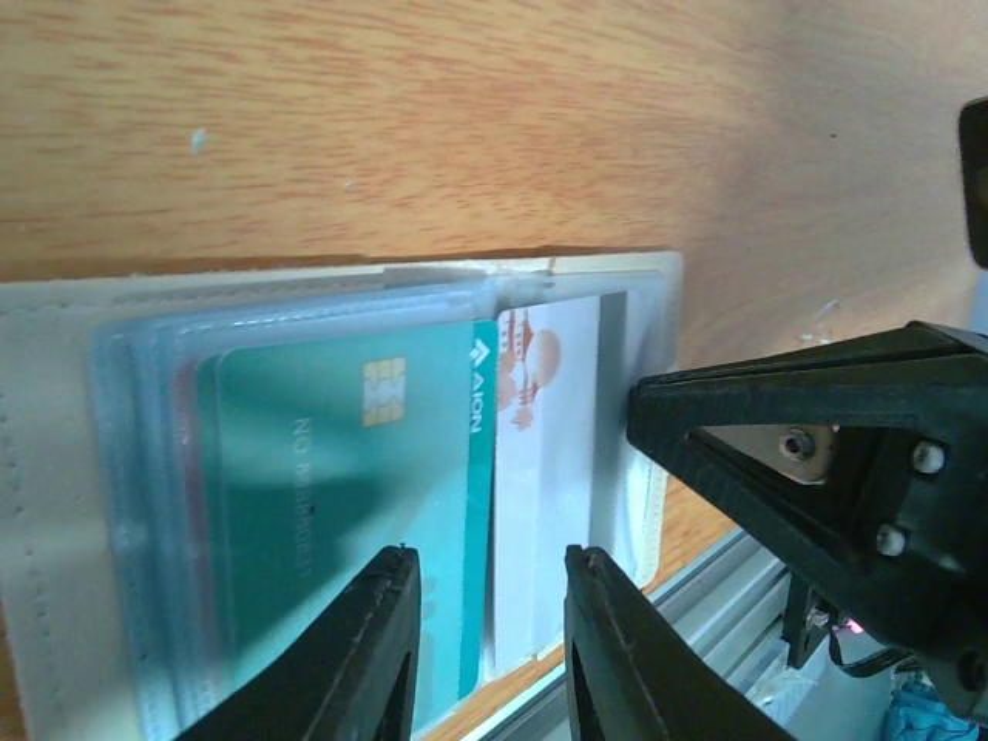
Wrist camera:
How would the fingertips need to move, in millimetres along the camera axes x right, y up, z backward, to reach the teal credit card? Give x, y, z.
(-24, 21, -4)

